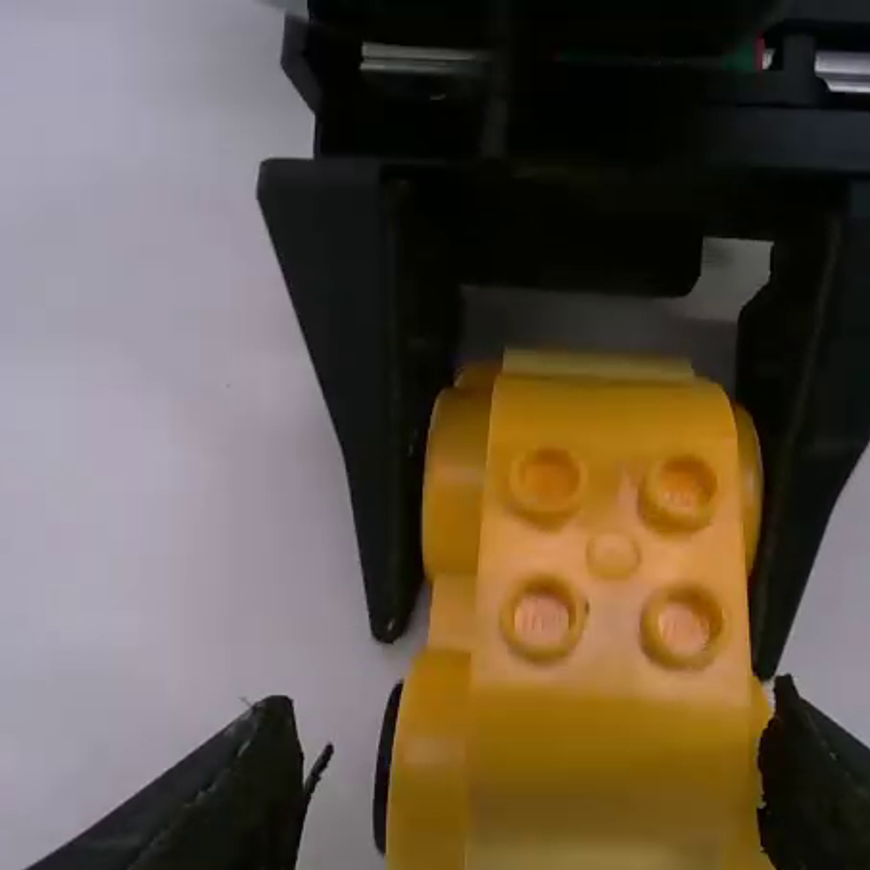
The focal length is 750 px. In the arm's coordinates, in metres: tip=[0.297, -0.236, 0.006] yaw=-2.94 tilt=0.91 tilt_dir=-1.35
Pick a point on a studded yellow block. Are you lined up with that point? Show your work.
Studded yellow block: pixel (580, 721)
Going straight down, the gripper lands at: (527, 740)
Offset right in the picture ≈ 0.006 m
Offset up in the picture ≈ 0.002 m
Picture right, in the arm's axes = (cos(yaw), sin(yaw)) = (cos(-2.94), sin(-2.94)) = (-0.980, -0.200)
Picture up, in the arm's axes = (-sin(yaw), cos(yaw)) = (0.200, -0.980)
Move = offset right × picture right + offset up × picture up = 0.006 × (-0.980, -0.200) + 0.002 × (0.200, -0.980) = (-0.005, -0.003) m
New position = tip + move = (0.297, -0.236) + (-0.005, -0.003) = (0.292, -0.239) m
Distance to move = √((-0.005)² + (-0.003)²) = 0.006 m
Lined up (within 0.02 m)? 0.006 < 0.02, so yes
